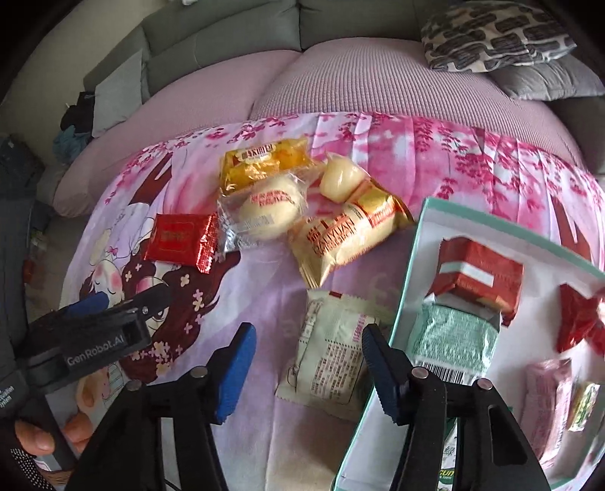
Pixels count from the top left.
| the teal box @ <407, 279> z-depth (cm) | 14.3 |
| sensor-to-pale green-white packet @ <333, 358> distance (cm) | 14.4 |
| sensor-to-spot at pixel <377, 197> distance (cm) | 16.5 |
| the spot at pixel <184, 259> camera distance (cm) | 21.1 |
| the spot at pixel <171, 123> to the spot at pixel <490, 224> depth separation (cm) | 26.5 |
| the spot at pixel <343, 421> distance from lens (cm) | 14.0 |
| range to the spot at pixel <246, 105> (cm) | 39.7 |
